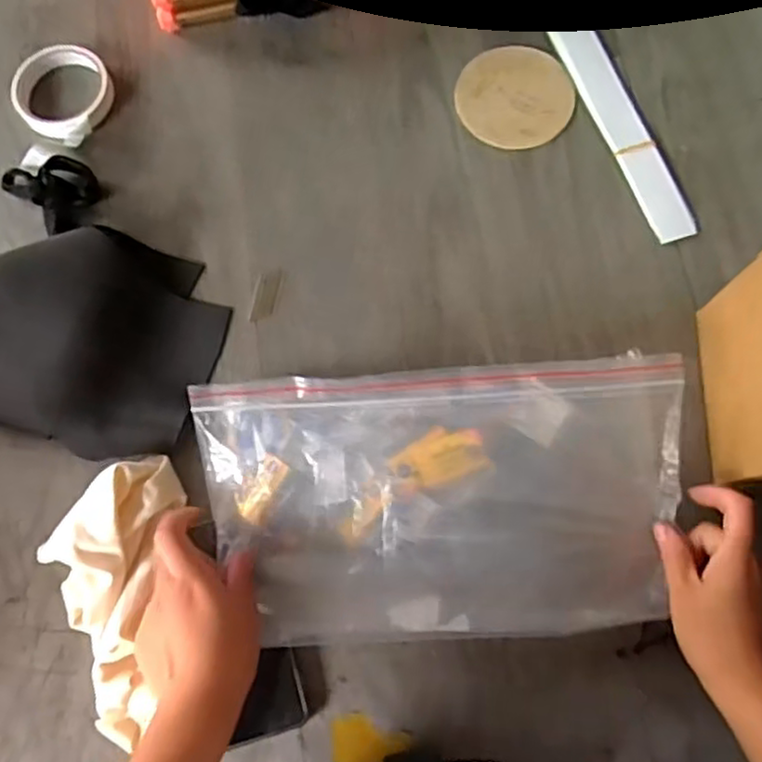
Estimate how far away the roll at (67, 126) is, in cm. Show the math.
Edge pixels: (97, 55), (28, 126)
Actual size ≈ 9.1 cm
Size in the image = √((97 - 28)² + (126 - 55)²) = 99 px
Focal length ≈ 680 px
Depth = focal length · actual size / size in the image = 680 · 9.1 / 99 = 62.5 cm
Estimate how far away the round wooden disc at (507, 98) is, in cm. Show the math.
Edge pixels: (453, 97), (576, 97)
Actual size ≈ 11.3 cm
Size in the image = 576 - 453 = 123 px
Depth = focal length · actual size / size in the image = 680 · 11.3 / 123 = 62.5 cm
